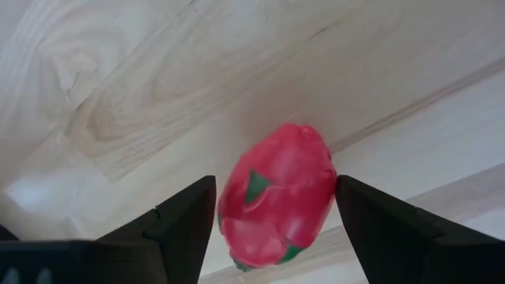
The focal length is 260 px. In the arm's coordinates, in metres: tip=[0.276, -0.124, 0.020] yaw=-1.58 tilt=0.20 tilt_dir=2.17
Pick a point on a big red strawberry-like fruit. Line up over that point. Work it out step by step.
Big red strawberry-like fruit: pixel (276, 200)
Going straight down, the gripper lands at: (278, 188)
Offset right in the image ≈ 0.001 m
Offset up in the image ≈ 0.003 m
Image right, in the arm's axes = (cos(yaw), sin(yaw)) = (cos(-1.58), sin(-1.58)) = (-0.009, -1.000)
Image up, in the arm's axes = (-sin(yaw), cos(yaw)) = (1.000, -0.009)
Move = offset right · image right + offset up · image up = 0.001 · (-0.009, -1.000) + 0.003 · (1.000, -0.009) = (0.003, -0.001) m
New position = tip + move = (0.276, -0.124) + (0.003, -0.001) = (0.279, -0.125) m
Distance to move = √(0.003² + (-0.001)²) = 0.003 m
Lined up already (within 0.02 m)? 0.003 < 0.02, so yes
